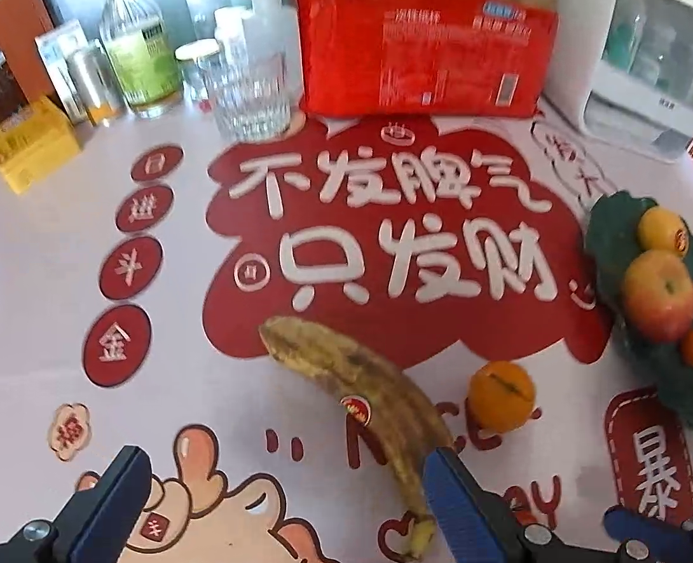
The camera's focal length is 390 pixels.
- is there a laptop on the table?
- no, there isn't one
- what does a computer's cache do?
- it keeps recently or often used data close at hand so it can be fetched faster.
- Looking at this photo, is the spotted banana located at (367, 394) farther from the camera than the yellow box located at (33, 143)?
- No.
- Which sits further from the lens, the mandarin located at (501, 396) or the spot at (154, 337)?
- The spot at (154, 337).
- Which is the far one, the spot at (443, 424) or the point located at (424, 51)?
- The point located at (424, 51).
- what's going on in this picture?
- a gripper is reaching over a table with a red and white printed cover, where there's a browning banana, an orange fruit, a green dish of fruit, and some bottles and packages at the back.
